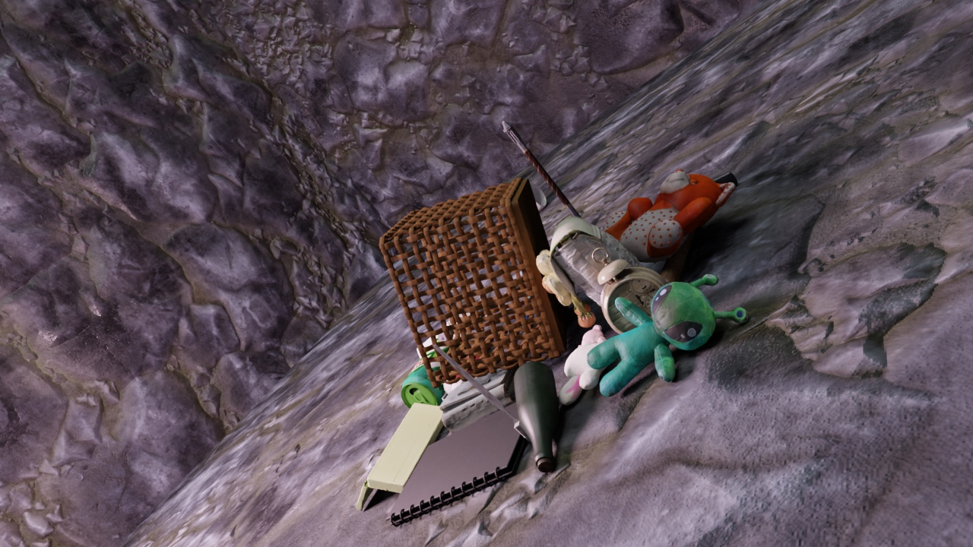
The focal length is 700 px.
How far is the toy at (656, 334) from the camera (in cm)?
83.3
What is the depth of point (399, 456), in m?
1.11
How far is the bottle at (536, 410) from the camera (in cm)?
88.0
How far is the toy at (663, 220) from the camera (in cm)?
103.3
